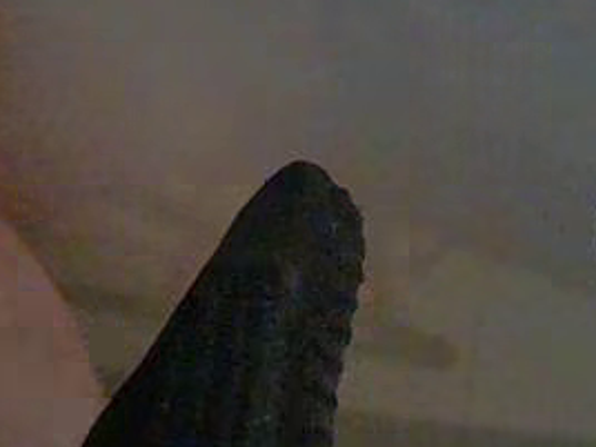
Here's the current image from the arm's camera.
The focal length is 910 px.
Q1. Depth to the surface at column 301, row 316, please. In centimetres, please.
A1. It's 7.6 centimetres away.

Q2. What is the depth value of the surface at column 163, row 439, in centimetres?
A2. 6.7 centimetres from the camera.

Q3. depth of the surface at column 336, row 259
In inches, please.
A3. 3.5 inches or so.

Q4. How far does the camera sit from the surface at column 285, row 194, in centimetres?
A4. The surface at column 285, row 194 sits about 9.7 centimetres away.

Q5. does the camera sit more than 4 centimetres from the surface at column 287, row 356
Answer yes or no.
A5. yes

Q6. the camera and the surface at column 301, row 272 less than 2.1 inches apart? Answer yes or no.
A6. no

